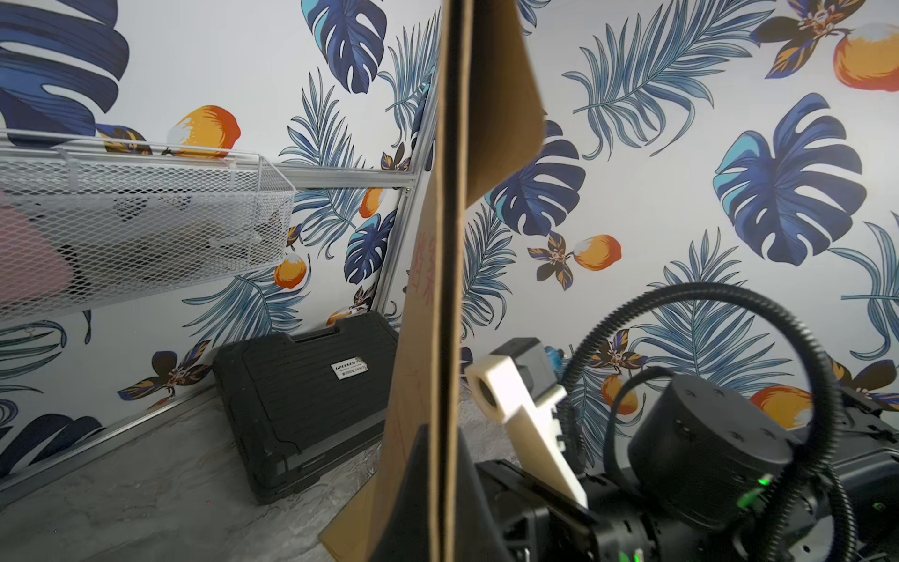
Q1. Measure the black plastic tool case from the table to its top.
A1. about 7.5cm

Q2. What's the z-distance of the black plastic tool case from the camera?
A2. about 52.7cm

